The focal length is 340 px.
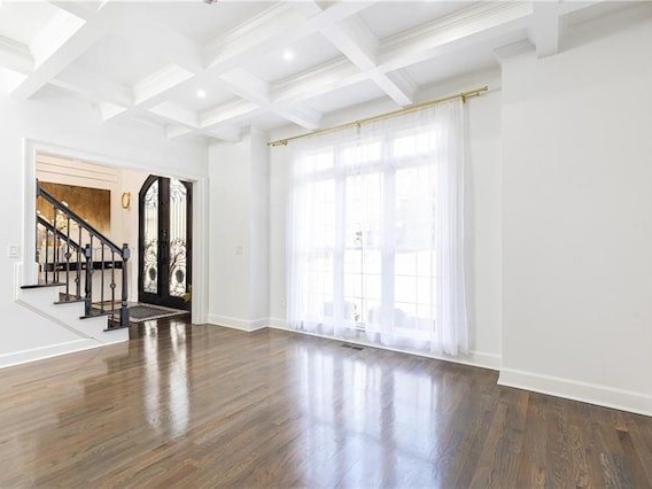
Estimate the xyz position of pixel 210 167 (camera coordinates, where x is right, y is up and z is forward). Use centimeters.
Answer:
(-191, 128, 563)

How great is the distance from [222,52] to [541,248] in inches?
129

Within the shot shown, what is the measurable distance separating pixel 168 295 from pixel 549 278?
650cm

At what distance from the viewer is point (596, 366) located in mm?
2782

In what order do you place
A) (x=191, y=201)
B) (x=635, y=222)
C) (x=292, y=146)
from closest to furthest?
(x=635, y=222) → (x=292, y=146) → (x=191, y=201)

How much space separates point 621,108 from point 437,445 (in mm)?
2846

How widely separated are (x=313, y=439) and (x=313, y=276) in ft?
8.86

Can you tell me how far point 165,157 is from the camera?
506 cm

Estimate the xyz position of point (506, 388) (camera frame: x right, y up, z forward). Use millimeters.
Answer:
(1568, -1252, 3043)

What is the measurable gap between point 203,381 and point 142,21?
299 centimetres

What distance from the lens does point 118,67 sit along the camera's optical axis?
11.2 feet

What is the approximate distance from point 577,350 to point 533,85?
228 cm

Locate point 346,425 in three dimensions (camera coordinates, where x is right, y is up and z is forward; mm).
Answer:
(137, -1254, 2392)

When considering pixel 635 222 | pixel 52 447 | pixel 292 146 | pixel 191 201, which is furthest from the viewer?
pixel 191 201

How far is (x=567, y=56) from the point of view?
9.62ft

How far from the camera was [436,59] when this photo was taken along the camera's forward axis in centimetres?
338

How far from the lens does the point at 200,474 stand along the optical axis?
1829 millimetres

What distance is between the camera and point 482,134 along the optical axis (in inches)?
142

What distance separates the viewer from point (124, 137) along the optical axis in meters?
4.58

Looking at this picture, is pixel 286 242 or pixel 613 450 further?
pixel 286 242

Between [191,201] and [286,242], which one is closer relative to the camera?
[286,242]

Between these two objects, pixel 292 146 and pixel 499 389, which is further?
pixel 292 146

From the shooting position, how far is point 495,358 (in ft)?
11.6
